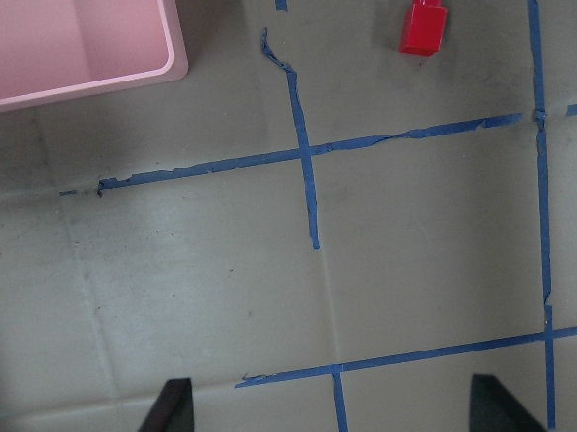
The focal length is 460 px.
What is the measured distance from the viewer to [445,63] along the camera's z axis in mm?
445

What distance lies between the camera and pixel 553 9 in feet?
1.430

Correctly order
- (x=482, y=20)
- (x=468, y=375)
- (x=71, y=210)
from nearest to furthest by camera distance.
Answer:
(x=482, y=20) → (x=71, y=210) → (x=468, y=375)

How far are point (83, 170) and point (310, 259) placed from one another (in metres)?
0.247

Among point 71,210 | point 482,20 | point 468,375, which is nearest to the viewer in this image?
point 482,20

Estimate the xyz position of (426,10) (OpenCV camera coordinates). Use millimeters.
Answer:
(122, -183, 406)

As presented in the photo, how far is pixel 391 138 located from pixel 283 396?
0.994 ft

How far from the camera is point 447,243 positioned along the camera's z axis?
477 mm

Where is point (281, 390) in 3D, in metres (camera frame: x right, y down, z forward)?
(-0.008, 0.194, 0.506)

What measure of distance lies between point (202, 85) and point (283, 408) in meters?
0.358

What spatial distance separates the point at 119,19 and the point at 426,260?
38.5cm

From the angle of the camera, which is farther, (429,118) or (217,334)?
(217,334)

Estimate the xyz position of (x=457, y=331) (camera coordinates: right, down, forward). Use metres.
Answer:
(0.185, 0.126, 0.495)

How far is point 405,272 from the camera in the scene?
483mm

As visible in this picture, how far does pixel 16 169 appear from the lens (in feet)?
1.509

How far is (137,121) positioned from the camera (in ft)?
1.485

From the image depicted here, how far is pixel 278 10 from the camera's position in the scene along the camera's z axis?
0.434 metres

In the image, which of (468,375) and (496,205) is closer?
(496,205)

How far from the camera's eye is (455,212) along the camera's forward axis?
1.546 feet

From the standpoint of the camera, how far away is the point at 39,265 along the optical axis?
0.478 meters

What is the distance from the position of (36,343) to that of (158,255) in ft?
0.551

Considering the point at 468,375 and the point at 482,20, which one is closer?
the point at 482,20

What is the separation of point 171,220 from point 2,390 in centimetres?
27.4
